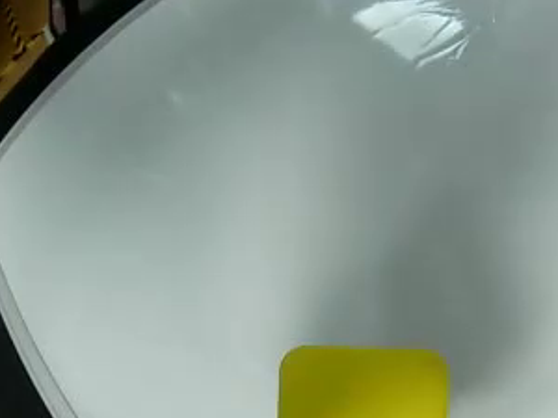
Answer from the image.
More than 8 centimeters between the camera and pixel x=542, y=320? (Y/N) Y.
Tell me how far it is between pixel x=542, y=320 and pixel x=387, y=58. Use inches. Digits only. 6.2
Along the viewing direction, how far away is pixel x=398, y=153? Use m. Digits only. 0.181
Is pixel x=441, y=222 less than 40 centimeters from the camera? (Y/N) Y.
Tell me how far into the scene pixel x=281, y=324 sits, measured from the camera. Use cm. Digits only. 16.8
